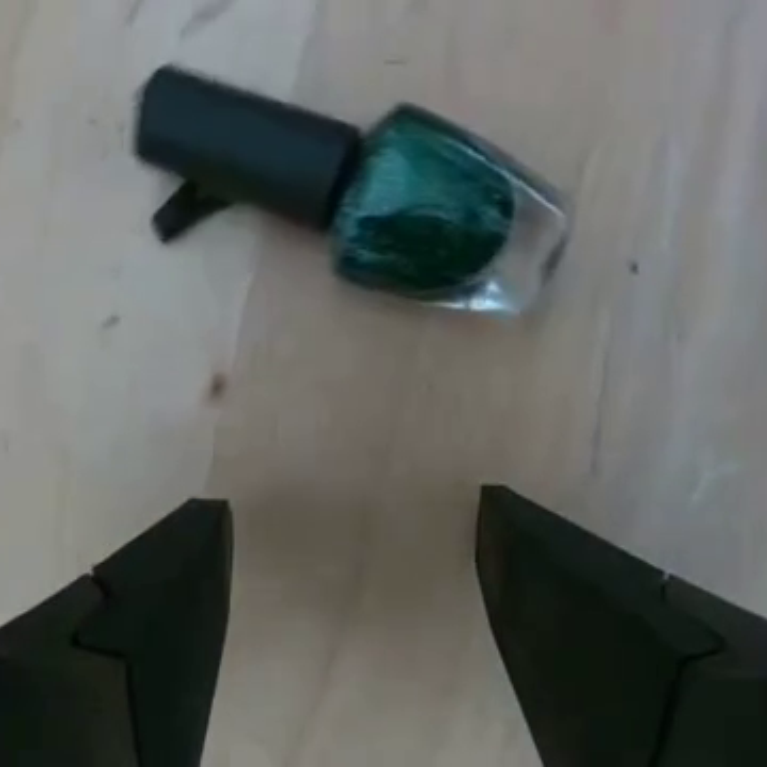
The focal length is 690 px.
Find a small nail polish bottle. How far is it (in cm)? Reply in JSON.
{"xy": [444, 220], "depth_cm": 9.6}
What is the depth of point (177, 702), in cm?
7.2
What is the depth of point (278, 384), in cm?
11.0
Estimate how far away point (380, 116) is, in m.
0.107
